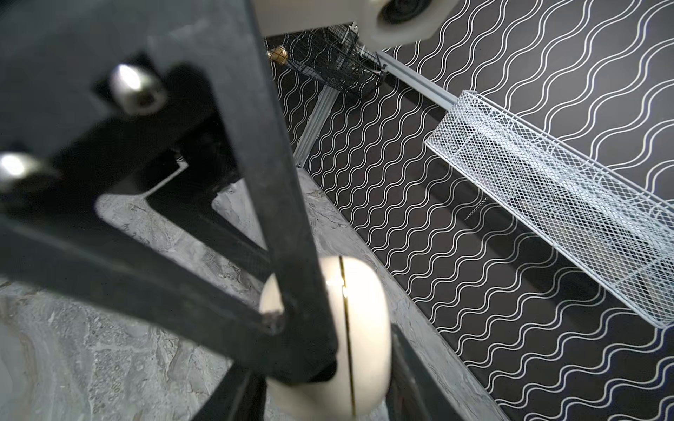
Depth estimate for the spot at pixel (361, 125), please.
72.1cm
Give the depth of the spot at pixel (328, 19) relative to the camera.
9.0cm
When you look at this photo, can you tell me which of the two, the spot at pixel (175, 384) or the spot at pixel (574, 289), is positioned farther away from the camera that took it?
The spot at pixel (574, 289)
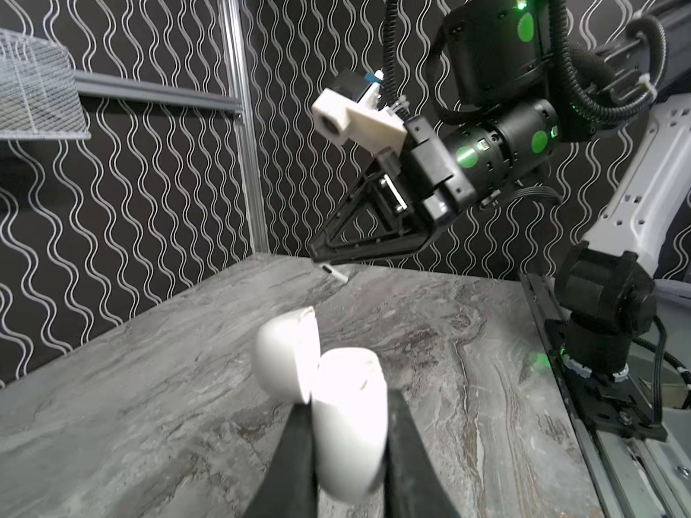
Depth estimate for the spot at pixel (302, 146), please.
78.3cm
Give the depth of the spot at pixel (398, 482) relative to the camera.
6.7cm
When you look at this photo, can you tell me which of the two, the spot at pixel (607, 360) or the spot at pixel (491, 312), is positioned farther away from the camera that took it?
The spot at pixel (491, 312)
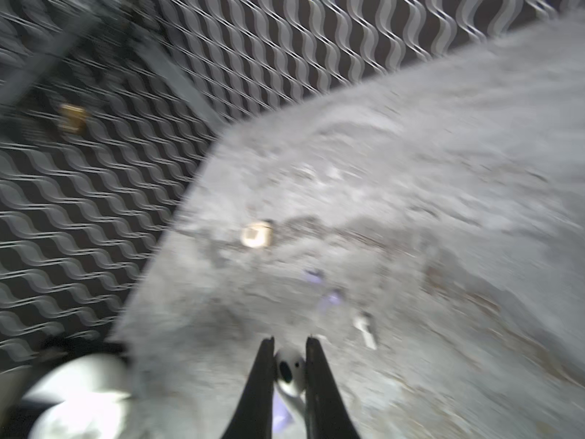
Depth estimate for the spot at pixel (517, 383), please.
20.2cm
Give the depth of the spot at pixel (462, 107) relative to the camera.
34.9cm
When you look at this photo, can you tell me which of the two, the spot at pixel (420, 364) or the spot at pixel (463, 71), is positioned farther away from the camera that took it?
The spot at pixel (463, 71)
